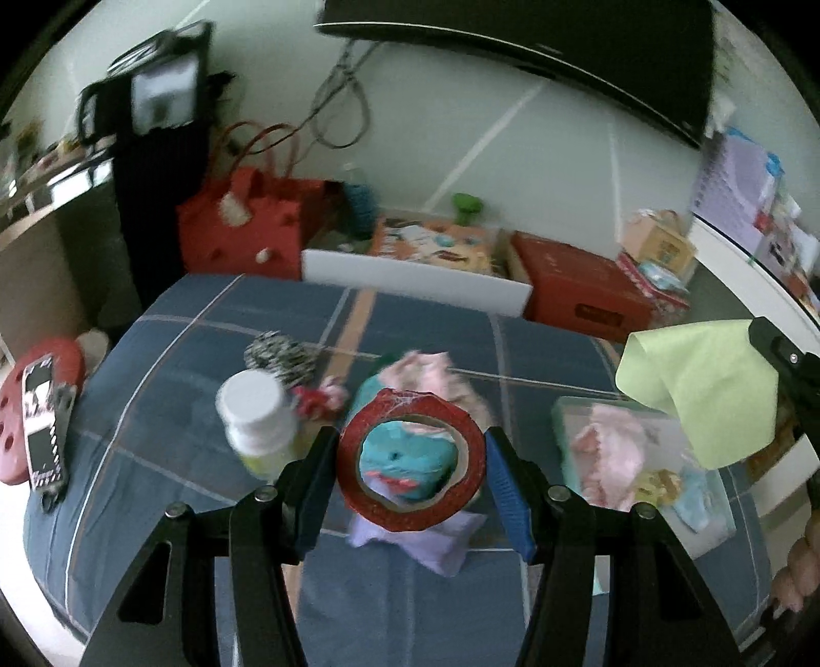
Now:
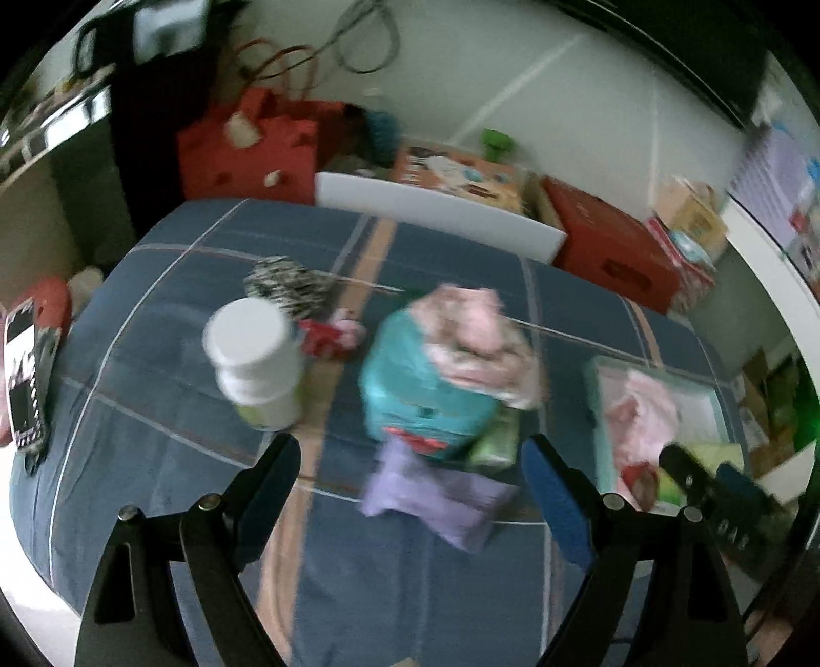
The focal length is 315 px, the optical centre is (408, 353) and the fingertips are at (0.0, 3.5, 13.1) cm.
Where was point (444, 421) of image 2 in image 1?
[409, 462]
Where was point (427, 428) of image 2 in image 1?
[396, 469]
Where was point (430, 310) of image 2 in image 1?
[394, 374]
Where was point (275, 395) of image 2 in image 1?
[275, 448]
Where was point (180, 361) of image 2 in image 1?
[190, 422]
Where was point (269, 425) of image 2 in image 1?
[271, 473]
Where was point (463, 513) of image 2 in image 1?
[437, 540]
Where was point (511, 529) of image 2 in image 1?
[484, 555]
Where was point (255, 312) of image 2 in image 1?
[259, 382]
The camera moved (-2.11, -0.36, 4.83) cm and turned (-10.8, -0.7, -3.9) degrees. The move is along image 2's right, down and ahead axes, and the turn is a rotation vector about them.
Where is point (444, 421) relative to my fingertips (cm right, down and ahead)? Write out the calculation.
Same point in image 1: (409, 462)
Lens distortion: small
Corrected for the turn = (409, 462) rotated by (10.8, 0.7, 3.9) degrees = (408, 399)
Disparity in x = 408 - 444 = -36 px
Pixels from centre = 408 - 408 = 0 px
Depth = (focal length * move right - pixels from centre * move ahead) / disparity = (315 * (-2.11) - 0 * 4.83) / (-36) = (-664.65 - 0) / (-36) = -664.65 / (-36) = 18.5 cm
Right of the camera = (x - centre x) * depth / focal length = (444 - 408) * 18.5 / 315 = 2.1 cm
Down from the camera = (y - centre y) * depth / focal length = (421 - 353) * 18.5 / 315 = 4.0 cm
From the fingertips = (right, down, depth) - fingertips = (2.1, 4.0, 18.5) - (0.0, 3.5, 13.1) = (2.1, 0.5, 5.4) cm
Is that point where the fingertips would close? no
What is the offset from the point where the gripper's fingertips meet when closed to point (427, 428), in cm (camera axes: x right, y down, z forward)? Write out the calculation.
Same point in image 1: (396, 469)
Lens distortion: small
Corrected for the turn = (396, 469) rotated by (10.8, 0.7, 3.9) degrees = (395, 404)
Disparity in x = 395 - 427 = -32 px
Pixels from centre = 395 - 408 = -13 px
Depth = (focal length * move right - pixels from centre * move ahead) / disparity = (315 * (-2.11) - (-13) * 4.83) / (-32) = (-664.65 - (-62.79)) / (-32) = -601.86 / (-32) = 18.8 cm
Right of the camera = (x - centre x) * depth / focal length = (427 - 408) * 18.8 / 315 = 1.1 cm
Down from the camera = (y - centre y) * depth / focal length = (428 - 353) * 18.8 / 315 = 4.5 cm
From the fingertips = (right, down, depth) - fingertips = (1.1, 4.5, 18.8) - (0.0, 3.5, 13.1) = (1.1, 1.0, 5.7) cm
Is that point where the fingertips would close? no
